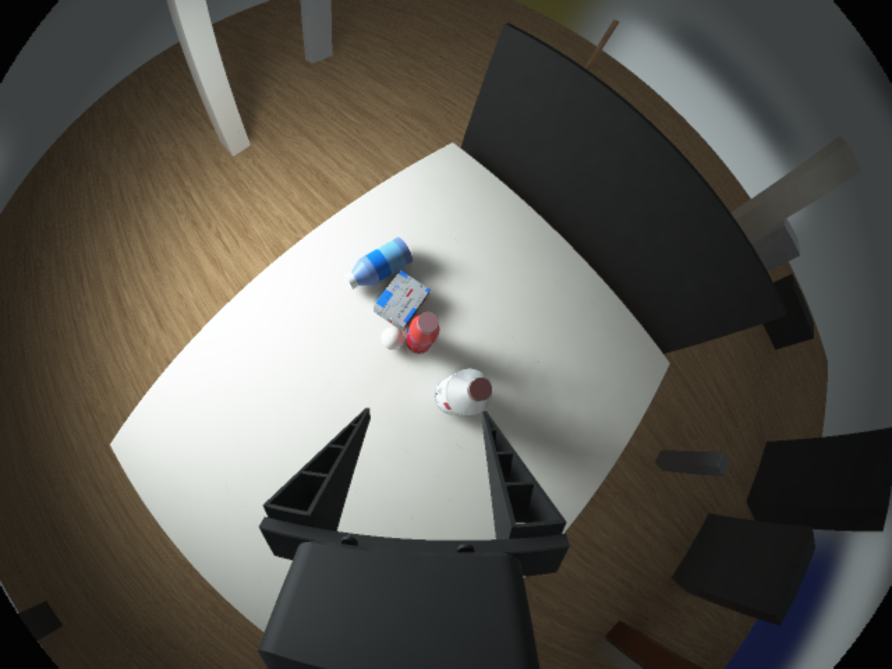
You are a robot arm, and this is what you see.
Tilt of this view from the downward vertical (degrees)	18
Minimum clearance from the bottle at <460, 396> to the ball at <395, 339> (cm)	9.2
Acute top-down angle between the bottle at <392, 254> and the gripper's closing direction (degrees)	38
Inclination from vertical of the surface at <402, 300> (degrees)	90
